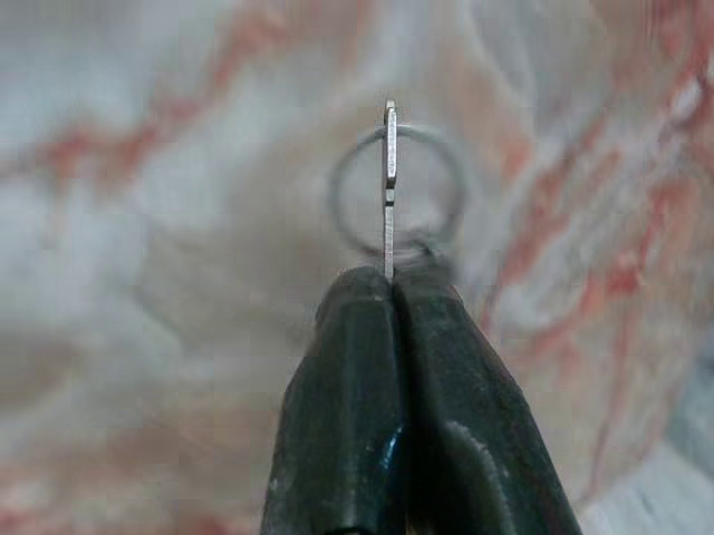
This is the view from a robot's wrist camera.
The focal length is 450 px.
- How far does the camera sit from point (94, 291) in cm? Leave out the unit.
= 16.5
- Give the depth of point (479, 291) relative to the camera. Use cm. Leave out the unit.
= 26.7
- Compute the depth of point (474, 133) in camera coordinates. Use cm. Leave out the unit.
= 21.2
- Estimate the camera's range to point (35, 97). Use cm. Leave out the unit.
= 13.2
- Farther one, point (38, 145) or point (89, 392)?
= point (89, 392)
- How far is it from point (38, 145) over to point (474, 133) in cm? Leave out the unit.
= 17.2
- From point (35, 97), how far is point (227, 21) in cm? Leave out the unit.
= 6.2
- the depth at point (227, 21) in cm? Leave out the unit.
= 14.6
